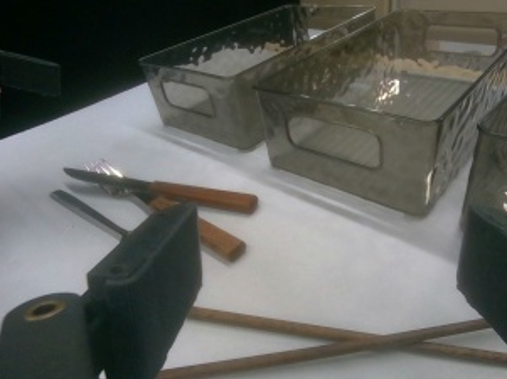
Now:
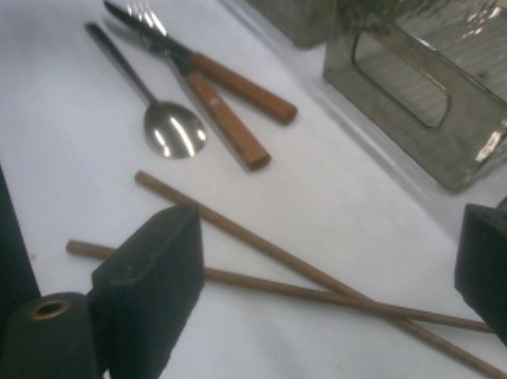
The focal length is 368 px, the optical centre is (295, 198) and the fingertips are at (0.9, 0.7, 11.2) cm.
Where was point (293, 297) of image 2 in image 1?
[306, 360]
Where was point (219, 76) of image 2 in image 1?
[180, 194]
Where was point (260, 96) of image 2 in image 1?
[220, 198]
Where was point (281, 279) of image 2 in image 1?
[287, 348]
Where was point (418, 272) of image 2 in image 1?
[417, 294]
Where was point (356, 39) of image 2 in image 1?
[286, 124]
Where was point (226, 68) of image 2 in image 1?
[184, 185]
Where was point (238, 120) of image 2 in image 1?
[206, 223]
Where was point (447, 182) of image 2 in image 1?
[412, 210]
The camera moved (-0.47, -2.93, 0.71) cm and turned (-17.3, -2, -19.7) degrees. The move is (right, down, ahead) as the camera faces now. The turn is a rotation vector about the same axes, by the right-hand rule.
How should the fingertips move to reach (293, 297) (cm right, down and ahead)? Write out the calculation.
Same point in image 1: (306, 360)
Lens distortion: small
With the camera's turn undone = (306, 360) rotated by (17.3, 2, 19.7) degrees = (284, 238)
Parallax in y = 238 - 297 = -59 px
Pixels from centre = 238 - 198 = 40 px
Depth = (focal length * move down - pixels from centre * move ahead) / parallax = (368 * (-2.93) - 40 * 0.71) / (-59) = (-1078.24 - 28.4) / (-59) = -1106.64 / (-59) = 18.8 cm
Right of the camera = (x - centre x) * depth / focal length = (293 - 295) * 18.8 / 368 = -0.1 cm
Down from the camera = (y - centre y) * depth / focal length = (297 - 198) * 18.8 / 368 = 5.1 cm
Offset = (right, down, depth) - fingertips = (-0.1, 5.1, 18.8) - (0.9, 0.7, 11.2) = (-1.0, 4.4, 7.6) cm
Between the fingers? no
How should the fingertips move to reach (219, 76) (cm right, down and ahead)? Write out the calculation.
Same point in image 1: (180, 194)
Lens distortion: small
With the camera's turn undone = (180, 194) rotated by (17.3, 2, 19.7) degrees = (215, 42)
Parallax in y = 42 - 76 = -34 px
Pixels from centre = 42 - 198 = -156 px
Depth = (focal length * move down - pixels from centre * move ahead) / parallax = (368 * (-2.93) - (-156) * 0.71) / (-34) = (-1078.24 - (-110.76)) / (-34) = -967.48 / (-34) = 28.5 cm
Right of the camera = (x - centre x) * depth / focal length = (219 - 295) * 28.5 / 368 = -5.9 cm
Down from the camera = (y - centre y) * depth / focal length = (76 - 198) * 28.5 / 368 = -9.4 cm
Offset = (right, down, depth) - fingertips = (-5.9, -9.4, 28.5) - (0.9, 0.7, 11.2) = (-6.8, -10.1, 17.3) cm
Between the fingers? no
